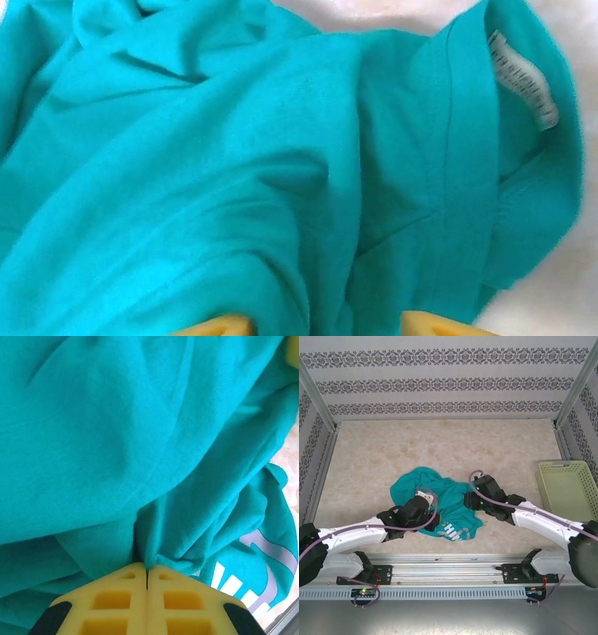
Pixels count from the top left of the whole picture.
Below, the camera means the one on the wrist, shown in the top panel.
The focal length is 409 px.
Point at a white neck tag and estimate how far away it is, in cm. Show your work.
Location: (523, 76)
Edges: (487, 40), (557, 121)
Size in the image = √((557 − 487)² + (121 − 40)²) = 107 px
True size ≈ 3.9 cm
Depth = focal length × true size / size in the image = 409 × 3.9 / 107 = 14.9 cm
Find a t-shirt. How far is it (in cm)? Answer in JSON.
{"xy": [254, 153], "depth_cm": 14.0}
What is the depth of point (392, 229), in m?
0.151
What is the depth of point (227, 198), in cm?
12.2
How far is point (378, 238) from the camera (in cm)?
15.1
